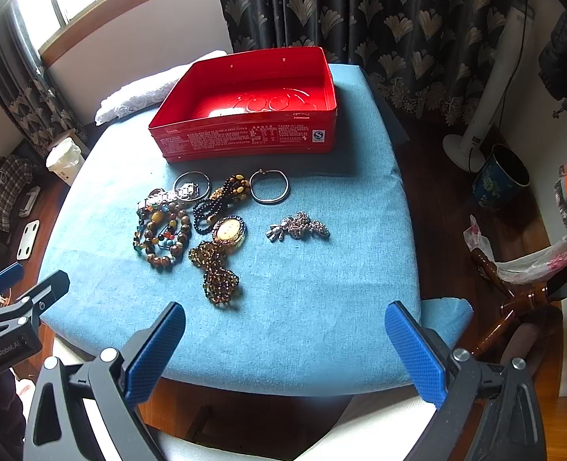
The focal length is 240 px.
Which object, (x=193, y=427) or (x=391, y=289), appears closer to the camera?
(x=391, y=289)

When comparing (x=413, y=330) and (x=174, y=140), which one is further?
(x=174, y=140)

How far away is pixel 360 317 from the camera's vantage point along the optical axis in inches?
7.96

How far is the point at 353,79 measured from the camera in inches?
15.12

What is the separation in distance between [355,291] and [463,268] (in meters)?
0.771

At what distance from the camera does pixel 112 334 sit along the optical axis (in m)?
0.208

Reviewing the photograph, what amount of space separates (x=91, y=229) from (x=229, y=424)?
2.139 feet

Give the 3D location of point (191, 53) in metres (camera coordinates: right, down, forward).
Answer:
(-0.451, -0.869, 0.884)

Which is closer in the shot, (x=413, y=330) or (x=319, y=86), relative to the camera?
(x=413, y=330)

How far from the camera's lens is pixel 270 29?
688 millimetres

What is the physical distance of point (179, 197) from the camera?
27.2 centimetres

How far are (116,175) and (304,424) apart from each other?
2.516 ft

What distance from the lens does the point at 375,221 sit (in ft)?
0.808

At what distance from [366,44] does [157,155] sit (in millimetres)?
920

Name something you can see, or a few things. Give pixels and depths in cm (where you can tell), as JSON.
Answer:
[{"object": "empty red tin box", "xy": [245, 105], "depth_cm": 37.2}, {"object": "blue pot", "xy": [500, 180]}, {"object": "yellow pendant", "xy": [230, 231], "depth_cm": 24.9}, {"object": "sparkly brooch", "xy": [299, 226], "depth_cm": 24.5}, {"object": "fan stand", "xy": [478, 129], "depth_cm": 76.1}]

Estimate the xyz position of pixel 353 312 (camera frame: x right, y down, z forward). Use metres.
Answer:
(0.064, 0.074, 0.205)

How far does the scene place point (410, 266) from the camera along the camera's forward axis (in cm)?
22.2

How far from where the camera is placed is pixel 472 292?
65.3 cm
